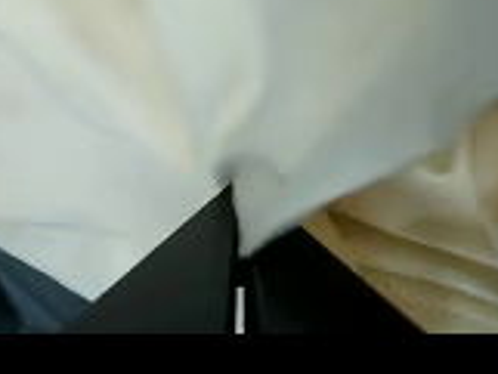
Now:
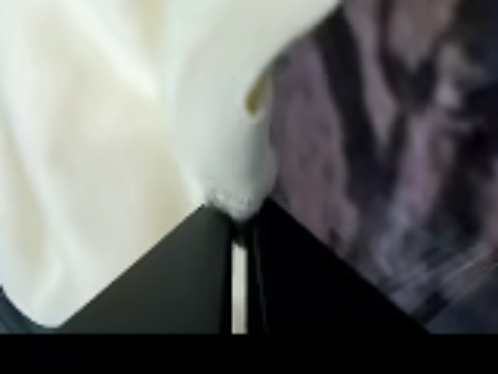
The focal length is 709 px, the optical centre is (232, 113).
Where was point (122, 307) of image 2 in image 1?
on the gripper
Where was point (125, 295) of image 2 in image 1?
on the gripper
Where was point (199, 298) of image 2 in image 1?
on the gripper
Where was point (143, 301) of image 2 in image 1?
on the gripper
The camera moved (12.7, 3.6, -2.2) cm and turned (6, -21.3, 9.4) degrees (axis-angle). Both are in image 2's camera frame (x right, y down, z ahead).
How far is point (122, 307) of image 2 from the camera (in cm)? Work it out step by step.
In image 1: it moves with the camera, so can't triangulate
Depth by eye ≈ 12.7 cm
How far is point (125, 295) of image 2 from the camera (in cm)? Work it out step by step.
In image 1: it moves with the camera, so can't triangulate
Depth by eye ≈ 13.1 cm
